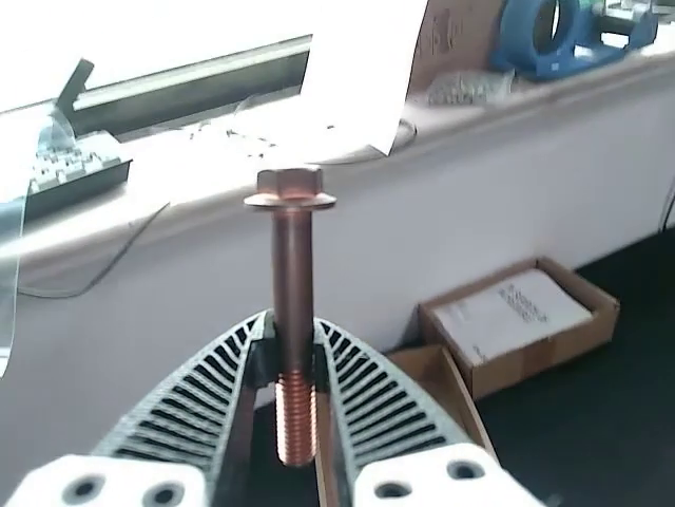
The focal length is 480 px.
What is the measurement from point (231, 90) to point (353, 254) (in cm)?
22.0

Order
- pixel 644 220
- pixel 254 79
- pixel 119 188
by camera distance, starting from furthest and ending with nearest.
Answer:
pixel 644 220
pixel 254 79
pixel 119 188

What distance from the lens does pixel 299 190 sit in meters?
0.116

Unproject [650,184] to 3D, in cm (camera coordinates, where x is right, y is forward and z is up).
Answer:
(43.9, 65.5, 8.5)

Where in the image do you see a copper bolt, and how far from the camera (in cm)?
(292, 306), 12.2 cm

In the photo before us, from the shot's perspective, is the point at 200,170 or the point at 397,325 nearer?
the point at 200,170

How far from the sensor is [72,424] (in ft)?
1.496

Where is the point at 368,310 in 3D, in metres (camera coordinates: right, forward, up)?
(0.046, 0.549, -0.072)

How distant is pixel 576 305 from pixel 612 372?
0.258 ft

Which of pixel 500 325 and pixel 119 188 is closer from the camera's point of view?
pixel 119 188

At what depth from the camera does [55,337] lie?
0.406 m

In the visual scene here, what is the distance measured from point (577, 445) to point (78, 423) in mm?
475

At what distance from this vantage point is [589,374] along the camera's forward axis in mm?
524

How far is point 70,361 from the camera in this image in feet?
1.387

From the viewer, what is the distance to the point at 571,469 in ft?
1.428

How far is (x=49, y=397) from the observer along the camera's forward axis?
43.2 centimetres

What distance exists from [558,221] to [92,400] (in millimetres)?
568

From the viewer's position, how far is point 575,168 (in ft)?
1.894
